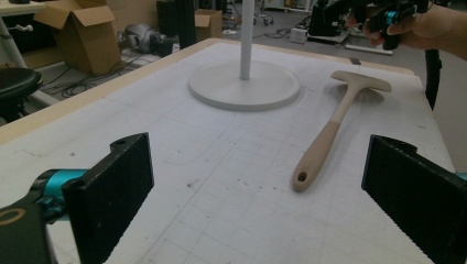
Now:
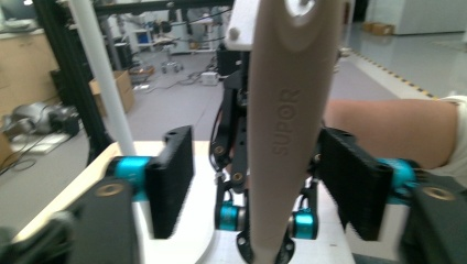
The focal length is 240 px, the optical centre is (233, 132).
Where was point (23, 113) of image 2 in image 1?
[132, 31]
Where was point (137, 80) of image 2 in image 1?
[226, 25]
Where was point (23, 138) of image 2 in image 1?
[128, 52]
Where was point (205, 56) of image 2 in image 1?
[298, 16]
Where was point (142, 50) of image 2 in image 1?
[236, 1]
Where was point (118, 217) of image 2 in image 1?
on the gripper
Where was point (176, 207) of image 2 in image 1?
on the gripper
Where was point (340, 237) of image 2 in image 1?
[431, 123]
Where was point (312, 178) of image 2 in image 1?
moved
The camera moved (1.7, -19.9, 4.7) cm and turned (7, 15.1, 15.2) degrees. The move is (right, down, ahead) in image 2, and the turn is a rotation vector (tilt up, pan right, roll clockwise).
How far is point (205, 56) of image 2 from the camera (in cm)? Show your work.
Match in image 1: (298, 16)
Lens distortion: small
Without the rotation = (298, 16) rotated by (-7, -15.1, -15.2) degrees = (206, 48)
Parallax in y = 48 - 56 = -8 px, too small to triangulate
Estimated depth ≈ 467.2 cm
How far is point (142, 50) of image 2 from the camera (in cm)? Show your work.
Match in image 1: (236, 1)
Lens distortion: small
Without the rotation = (236, 1) rotated by (-7, -15.1, -15.2) degrees = (143, 43)
Parallax in y = 43 - 50 = -7 px, too small to triangulate
Estimated depth ≈ 470.2 cm
